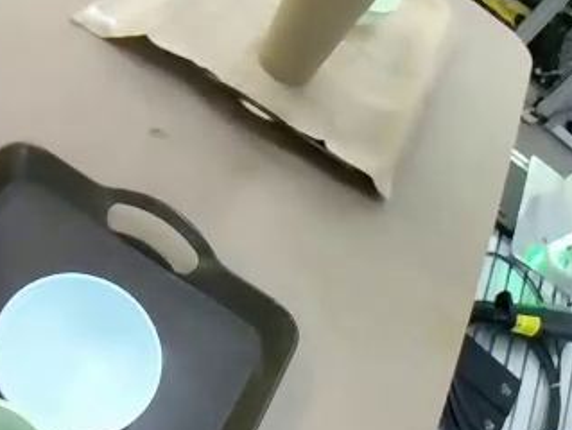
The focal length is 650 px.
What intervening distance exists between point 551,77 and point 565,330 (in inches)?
74.48

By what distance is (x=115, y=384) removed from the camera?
1.326ft

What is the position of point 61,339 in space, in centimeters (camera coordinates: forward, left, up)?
(40.6, 14.7, -8.0)

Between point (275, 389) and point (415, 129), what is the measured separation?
1.279 feet

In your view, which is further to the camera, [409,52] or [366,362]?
[409,52]

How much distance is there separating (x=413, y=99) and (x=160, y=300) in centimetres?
38.7

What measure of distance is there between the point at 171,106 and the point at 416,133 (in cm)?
29.6

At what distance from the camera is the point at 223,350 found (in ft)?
1.673

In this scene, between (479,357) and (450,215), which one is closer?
(450,215)

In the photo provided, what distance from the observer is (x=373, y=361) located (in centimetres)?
56.9

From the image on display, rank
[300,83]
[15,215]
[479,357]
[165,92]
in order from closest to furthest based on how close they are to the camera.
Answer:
1. [15,215]
2. [165,92]
3. [300,83]
4. [479,357]

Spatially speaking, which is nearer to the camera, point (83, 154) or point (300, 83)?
point (83, 154)

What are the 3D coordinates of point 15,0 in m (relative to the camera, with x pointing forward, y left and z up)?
(0.605, 0.276, 0.220)

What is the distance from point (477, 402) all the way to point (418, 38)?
1.548 ft

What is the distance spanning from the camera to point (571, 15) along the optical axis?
7.615 ft

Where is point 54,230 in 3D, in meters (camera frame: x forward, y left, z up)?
(0.500, 0.185, -0.011)

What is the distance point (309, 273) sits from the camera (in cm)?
58.8

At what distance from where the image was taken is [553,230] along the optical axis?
943 millimetres

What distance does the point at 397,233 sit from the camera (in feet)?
2.158

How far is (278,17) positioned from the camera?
2.079 feet

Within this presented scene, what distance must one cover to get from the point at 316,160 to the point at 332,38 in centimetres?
12.4

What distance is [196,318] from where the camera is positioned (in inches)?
20.24

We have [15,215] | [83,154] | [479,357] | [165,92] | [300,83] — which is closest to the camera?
[15,215]
